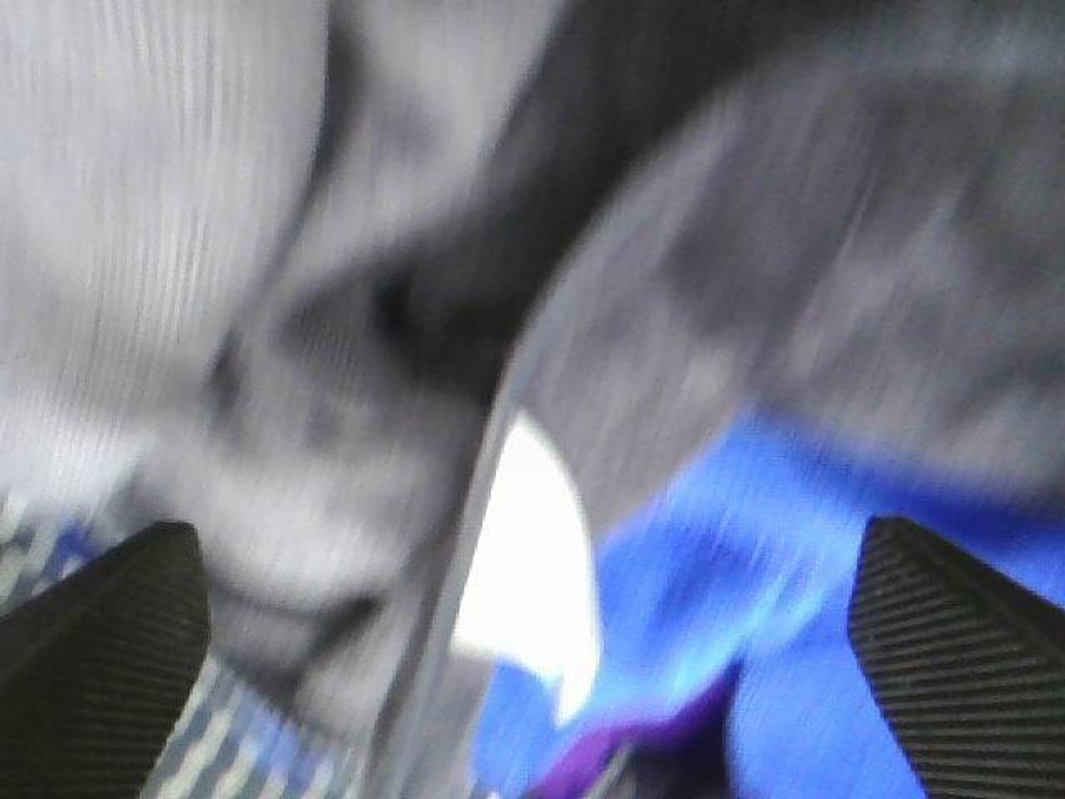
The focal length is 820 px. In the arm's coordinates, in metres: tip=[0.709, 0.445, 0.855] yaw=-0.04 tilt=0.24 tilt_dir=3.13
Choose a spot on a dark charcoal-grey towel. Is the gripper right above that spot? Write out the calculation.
Dark charcoal-grey towel: pixel (799, 283)
Going straight down, the gripper lands at: (571, 466)
Error right in the image ≈ 0.037 m
Error up in the image ≈ 0.034 m
Image right, in the arm's axes = (cos(yaw), sin(yaw)) = (cos(-0.04), sin(-0.04)) = (0.999, -0.040)
Image up, in the arm's axes = (-sin(yaw), cos(yaw)) = (0.040, 0.999)
Move = error right × image right + error up × image up = 0.037 × (0.999, -0.040) + 0.034 × (0.040, 0.999) = (0.038, 0.032) m
Goal = tip + move = (0.709, 0.445) + (0.038, 0.032) = (0.747, 0.477) m
Length of the move = √(0.038² + 0.032²) = 0.050 m
Lined up (within 0.02 m)? 0.050 ≥ 0.02, so no
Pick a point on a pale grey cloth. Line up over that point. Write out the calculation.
Pale grey cloth: pixel (117, 250)
Going straight down, the gripper lands at: (571, 466)
Error right in the image ≈ -0.064 m
Error up in the image ≈ 0.043 m
Image right, in the arm's axes = (cos(yaw), sin(yaw)) = (cos(-0.04), sin(-0.04)) = (0.999, -0.040)
Image up, in the arm's axes = (-sin(yaw), cos(yaw)) = (0.040, 0.999)
Move = error right × image right + error up × image up = -0.064 × (0.999, -0.040) + 0.043 × (0.040, 0.999) = (-0.062, 0.046) m
Goal = tip + move = (0.709, 0.445) + (-0.062, 0.046) = (0.647, 0.491) m
Length of the move = √((-0.062)² + 0.046²) = 0.077 m
Already lined up (within 0.02 m)? 0.077 ≥ 0.02, so no
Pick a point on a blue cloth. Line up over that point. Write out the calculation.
Blue cloth: pixel (749, 566)
Going straight down, the gripper lands at: (571, 466)
Error right in the image ≈ 0.035 m
Error up in the image ≈ -0.022 m
Image right, in the arm's axes = (cos(yaw), sin(yaw)) = (cos(-0.04), sin(-0.04)) = (0.999, -0.040)
Image up, in the arm's axes = (-sin(yaw), cos(yaw)) = (0.040, 0.999)
Move = error right × image right + error up × image up = 0.035 × (0.999, -0.040) + (-0.022) × (0.040, 0.999) = (0.034, -0.023) m
Goal = tip + move = (0.709, 0.445) + (0.034, -0.023) = (0.743, 0.422) m
Length of the move = √(0.034² + (-0.023)²) = 0.041 m
Already lined up (within 0.02 m)? 0.041 ≥ 0.02, so no
